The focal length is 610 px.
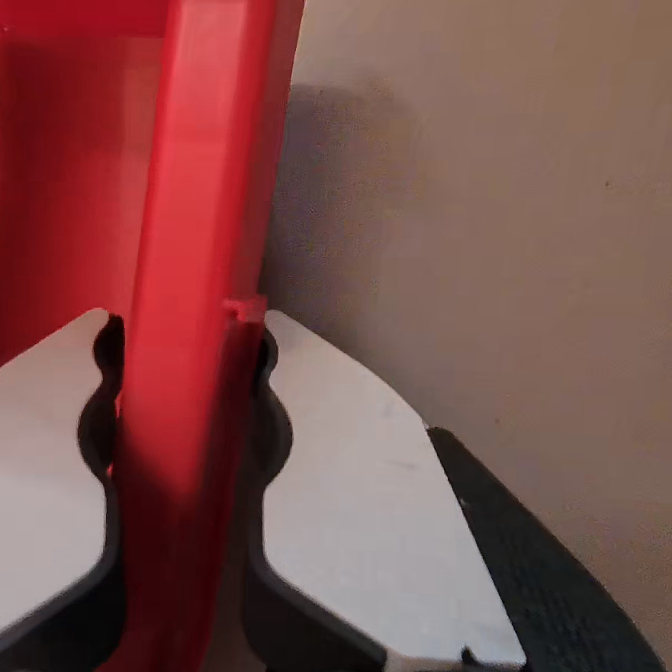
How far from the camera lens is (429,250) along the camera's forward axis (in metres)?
0.144

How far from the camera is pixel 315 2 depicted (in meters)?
0.140

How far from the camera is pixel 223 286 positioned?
98 mm

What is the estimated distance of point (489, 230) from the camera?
143mm

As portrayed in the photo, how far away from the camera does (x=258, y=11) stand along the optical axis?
0.094 meters

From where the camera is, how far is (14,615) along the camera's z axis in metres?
0.059

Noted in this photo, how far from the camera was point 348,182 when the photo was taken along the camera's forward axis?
143 mm

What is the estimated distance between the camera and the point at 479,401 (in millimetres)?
146
